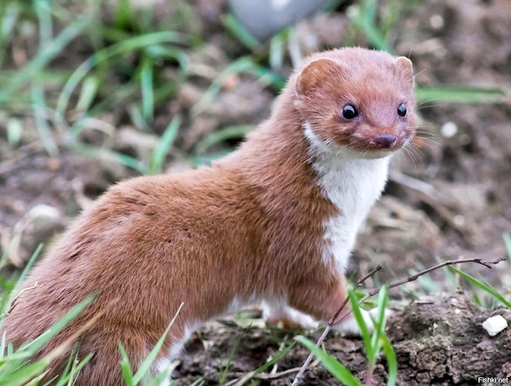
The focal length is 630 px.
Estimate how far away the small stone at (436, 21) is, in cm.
762.9
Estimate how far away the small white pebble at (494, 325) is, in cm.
377.1
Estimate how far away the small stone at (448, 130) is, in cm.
689.8
